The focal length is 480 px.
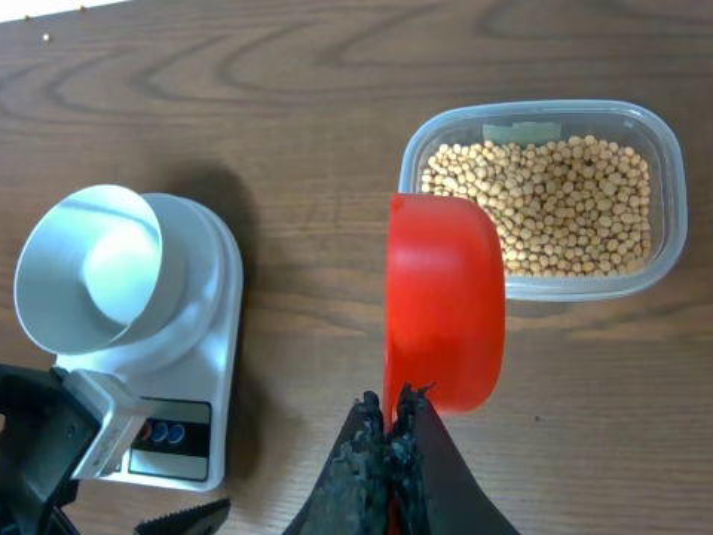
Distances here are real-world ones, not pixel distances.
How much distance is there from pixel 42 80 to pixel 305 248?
0.371 meters

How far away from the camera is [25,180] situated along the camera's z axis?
0.490 m

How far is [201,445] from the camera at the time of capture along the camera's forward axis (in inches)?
13.78

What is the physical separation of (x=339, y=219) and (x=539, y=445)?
217mm

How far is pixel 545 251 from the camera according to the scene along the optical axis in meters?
0.285

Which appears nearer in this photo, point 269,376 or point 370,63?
point 269,376

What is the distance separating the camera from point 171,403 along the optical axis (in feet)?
1.185

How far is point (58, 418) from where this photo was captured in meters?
0.240

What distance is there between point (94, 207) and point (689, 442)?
0.431 m

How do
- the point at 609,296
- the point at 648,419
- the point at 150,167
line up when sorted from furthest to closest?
1. the point at 150,167
2. the point at 648,419
3. the point at 609,296

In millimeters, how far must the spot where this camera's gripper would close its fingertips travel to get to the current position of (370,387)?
256

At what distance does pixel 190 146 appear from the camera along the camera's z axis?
0.445m

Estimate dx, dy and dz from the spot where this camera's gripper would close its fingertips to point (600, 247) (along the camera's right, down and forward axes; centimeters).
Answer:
(14.1, -4.6, 18.3)

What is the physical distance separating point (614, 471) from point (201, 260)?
0.314 metres

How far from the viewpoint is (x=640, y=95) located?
13.62 inches

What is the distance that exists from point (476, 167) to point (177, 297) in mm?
225

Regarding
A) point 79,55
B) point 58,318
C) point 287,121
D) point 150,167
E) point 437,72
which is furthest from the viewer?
point 79,55

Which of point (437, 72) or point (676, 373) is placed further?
point (437, 72)

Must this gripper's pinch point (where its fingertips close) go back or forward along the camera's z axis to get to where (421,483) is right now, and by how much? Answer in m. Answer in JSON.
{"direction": "back", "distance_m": 0.033}

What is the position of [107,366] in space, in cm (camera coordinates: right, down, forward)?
(-18.5, 7.4, 36.7)

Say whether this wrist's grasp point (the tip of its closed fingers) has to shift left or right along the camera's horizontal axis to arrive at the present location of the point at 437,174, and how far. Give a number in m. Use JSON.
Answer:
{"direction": "right", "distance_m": 0.050}

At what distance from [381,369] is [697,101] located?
11.78 inches

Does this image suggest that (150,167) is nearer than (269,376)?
No

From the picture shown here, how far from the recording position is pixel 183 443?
35.4cm

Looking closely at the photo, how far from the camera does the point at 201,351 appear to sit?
363 mm

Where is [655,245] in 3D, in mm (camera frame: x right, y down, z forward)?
(168, -12, 261)

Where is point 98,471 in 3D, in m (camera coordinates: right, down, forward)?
(-0.130, 0.103, 0.248)
